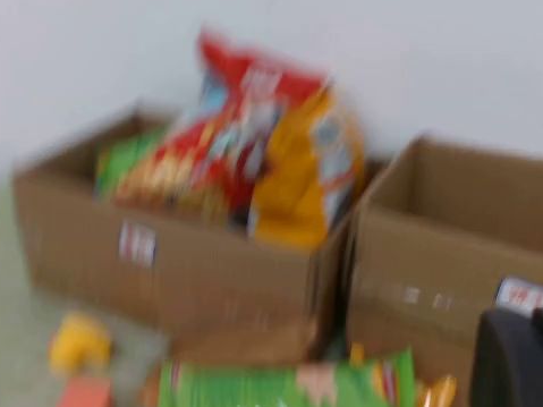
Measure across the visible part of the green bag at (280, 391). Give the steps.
Real size ≈ 20.1 cm
Edges: (160, 391), (415, 391)
Apparent size = 415 - 160 = 255 px
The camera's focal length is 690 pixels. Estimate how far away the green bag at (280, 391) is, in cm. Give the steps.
Distance = focal length * real size / apparent size = 690 * 20.1 / 255 = 54.4 cm
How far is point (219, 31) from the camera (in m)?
0.742
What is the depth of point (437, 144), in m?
0.662
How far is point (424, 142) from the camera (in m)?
0.667
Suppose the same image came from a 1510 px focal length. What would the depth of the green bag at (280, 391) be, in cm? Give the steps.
Distance = focal length * real size / apparent size = 1510 * 20.1 / 255 = 119.0 cm
